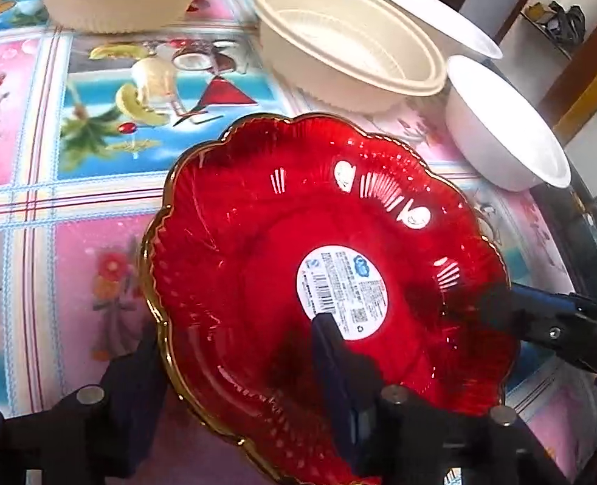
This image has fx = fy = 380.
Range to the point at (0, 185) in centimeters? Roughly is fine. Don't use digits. twelve centimetres
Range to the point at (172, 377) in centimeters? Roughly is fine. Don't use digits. nine centimetres
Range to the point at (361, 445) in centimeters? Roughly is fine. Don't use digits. seven centimetres
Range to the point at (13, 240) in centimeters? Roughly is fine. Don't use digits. twelve centimetres
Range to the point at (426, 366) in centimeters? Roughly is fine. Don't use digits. fifteen centimetres
